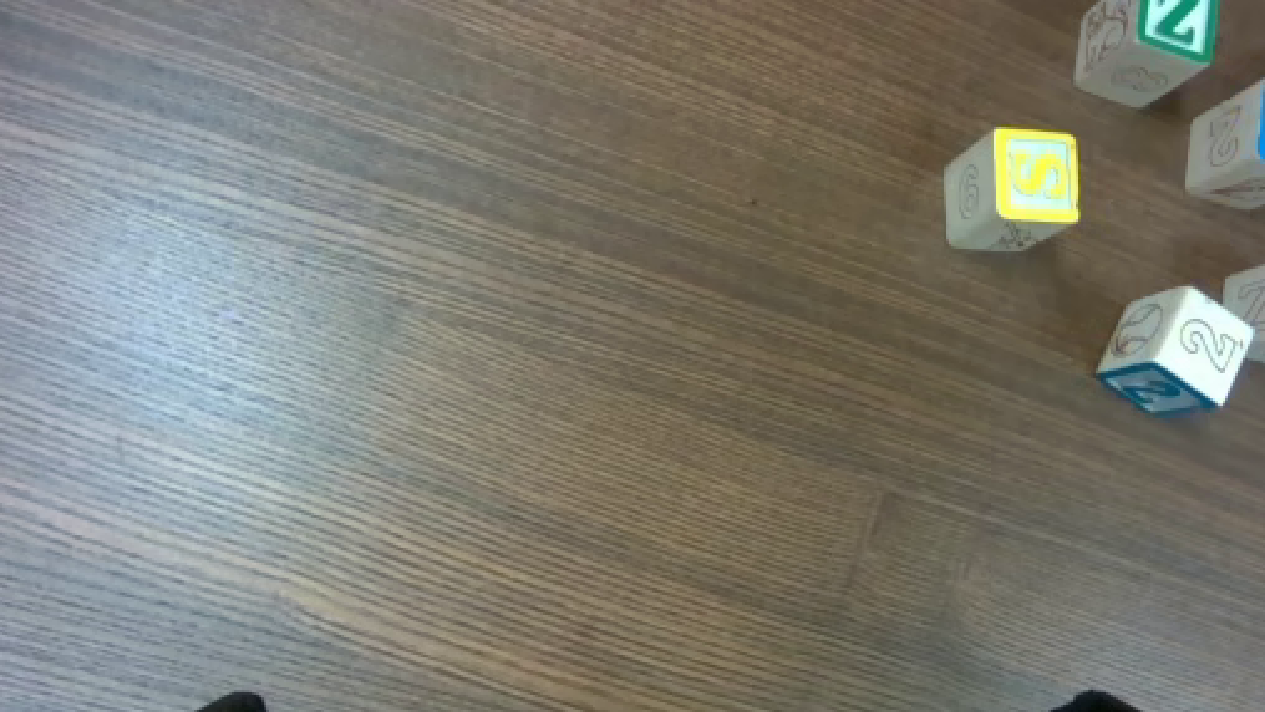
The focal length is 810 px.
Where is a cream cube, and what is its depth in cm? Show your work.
Position in the image: (1179, 344)
Endpoints: (1146, 412), (1204, 296)
Apparent size = √((1204 - 1146)² + (412 - 296)²) = 130 px
Real size ≈ 4.3 cm
Depth = focal length · real size / apparent size = 810 · 4.3 / 130 = 26.8 cm
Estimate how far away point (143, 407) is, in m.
0.23
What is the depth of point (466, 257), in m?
0.25
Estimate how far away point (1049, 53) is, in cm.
29.6
